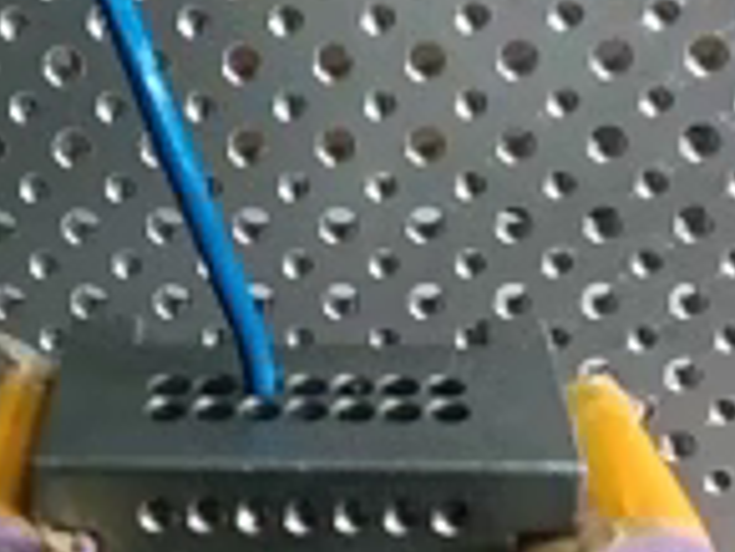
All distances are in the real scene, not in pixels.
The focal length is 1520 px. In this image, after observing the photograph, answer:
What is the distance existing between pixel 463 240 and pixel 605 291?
0.04m

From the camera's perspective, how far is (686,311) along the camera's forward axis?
14.14 inches

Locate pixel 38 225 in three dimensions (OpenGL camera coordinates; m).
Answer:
(-0.077, 0.012, -0.351)

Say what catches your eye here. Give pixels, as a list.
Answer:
- dark connector [301, 438]

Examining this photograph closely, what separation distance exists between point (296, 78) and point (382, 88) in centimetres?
1.9

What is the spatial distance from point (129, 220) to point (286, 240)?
37mm

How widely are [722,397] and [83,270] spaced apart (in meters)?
0.15

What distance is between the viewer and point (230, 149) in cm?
34.2

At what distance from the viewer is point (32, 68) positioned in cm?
33.3

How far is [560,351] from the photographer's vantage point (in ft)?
1.20

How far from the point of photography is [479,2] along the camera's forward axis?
324 millimetres

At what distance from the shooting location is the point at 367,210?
34.8 centimetres

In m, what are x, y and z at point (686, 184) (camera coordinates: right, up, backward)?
(0.071, 0.020, -0.343)

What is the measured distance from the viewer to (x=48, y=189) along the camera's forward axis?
35.0 cm

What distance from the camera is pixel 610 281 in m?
0.35
